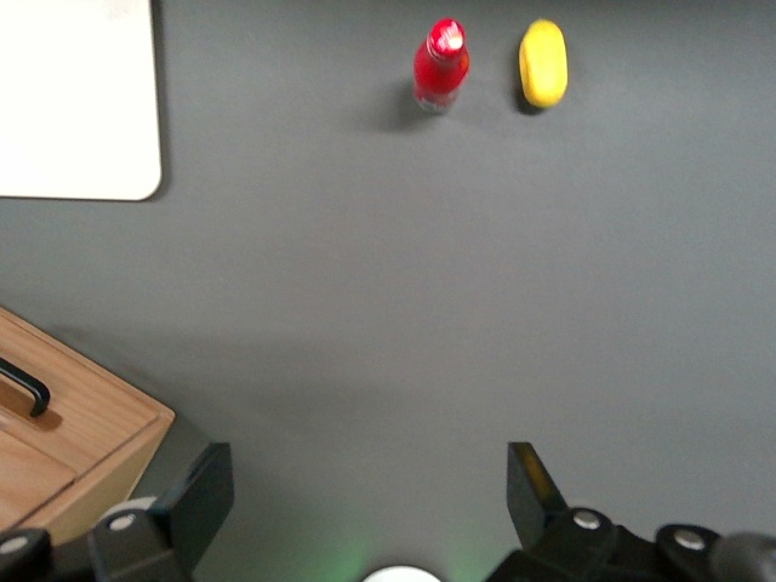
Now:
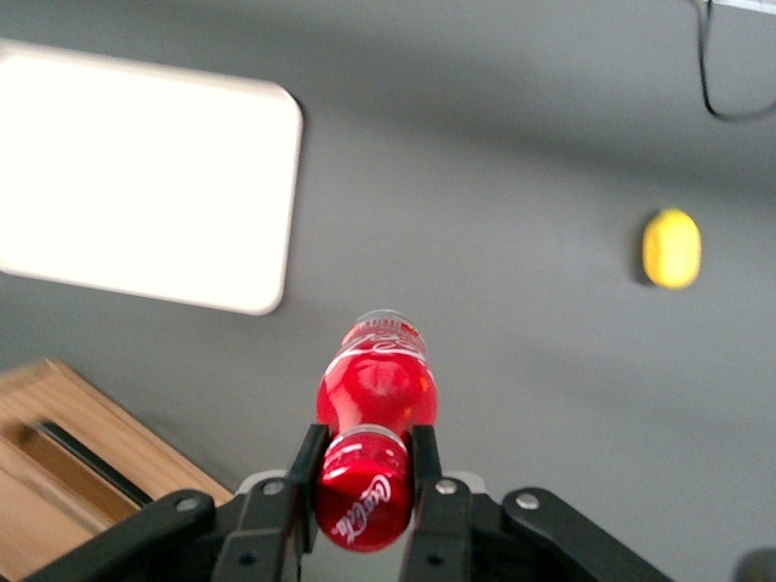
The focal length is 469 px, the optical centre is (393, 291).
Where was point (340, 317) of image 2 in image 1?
[224, 193]
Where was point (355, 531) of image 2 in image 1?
moved
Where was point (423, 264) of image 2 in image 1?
[297, 125]
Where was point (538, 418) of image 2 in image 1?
[443, 273]
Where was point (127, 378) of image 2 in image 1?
[29, 290]
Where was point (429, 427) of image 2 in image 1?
on the gripper
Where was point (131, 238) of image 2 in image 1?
out of view
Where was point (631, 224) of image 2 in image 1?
[502, 49]
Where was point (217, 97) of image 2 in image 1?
out of view
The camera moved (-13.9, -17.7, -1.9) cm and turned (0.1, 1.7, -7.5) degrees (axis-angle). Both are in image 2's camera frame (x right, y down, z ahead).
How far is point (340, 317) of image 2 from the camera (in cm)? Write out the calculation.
Same point in image 1: (224, 193)
Lens distortion: small
Without the rotation = (224, 193) rotated by (-0.1, -1.7, 7.5) degrees = (223, 170)
Disparity in y = 170 - 317 = -147 px
Pixels from centre = 170 - 291 = -121 px
Depth = (focal length × move down - pixels from centre × move ahead) / disparity = (469 × (-17.7) - (-121) × (-1.9)) / (-147) = (-8301.3 - 229.9) / (-147) = -8531.2 / (-147) = 58.0 cm
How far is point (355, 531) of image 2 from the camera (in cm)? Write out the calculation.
Same point in image 1: it moved, so can't triangulate
Depth ≈ 12.3 cm
